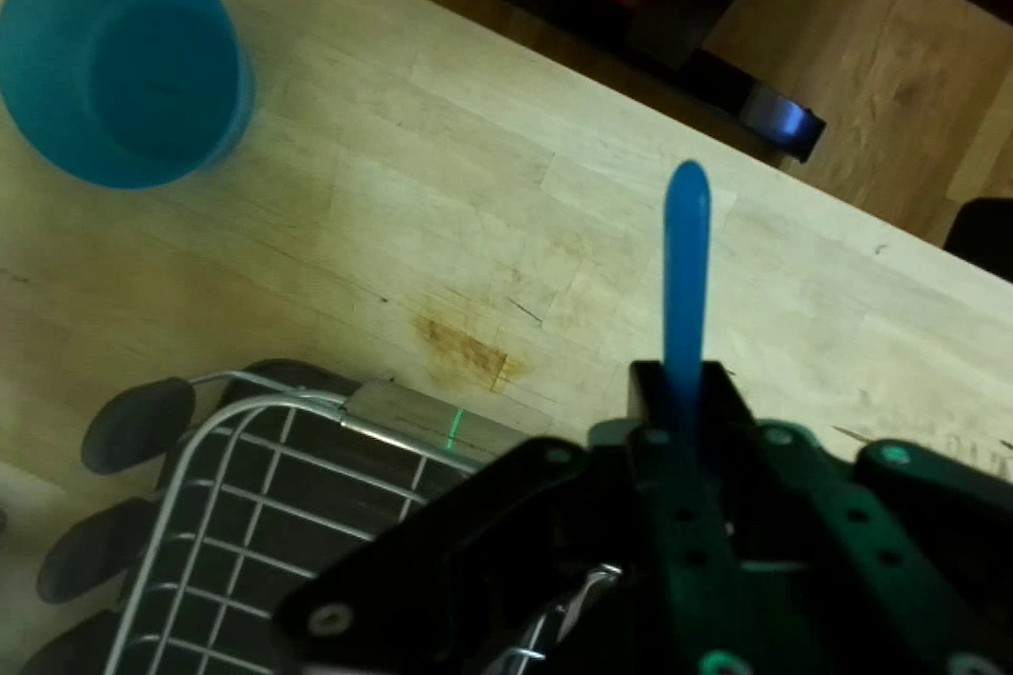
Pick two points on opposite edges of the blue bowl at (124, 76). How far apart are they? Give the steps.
Real size ≈ 12.1 cm
Edges: (0, 89), (251, 89)
Size in the image = 251 - 0 = 251 px
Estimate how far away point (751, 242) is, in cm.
40.2
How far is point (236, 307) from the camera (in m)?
0.405
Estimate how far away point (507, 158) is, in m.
0.394
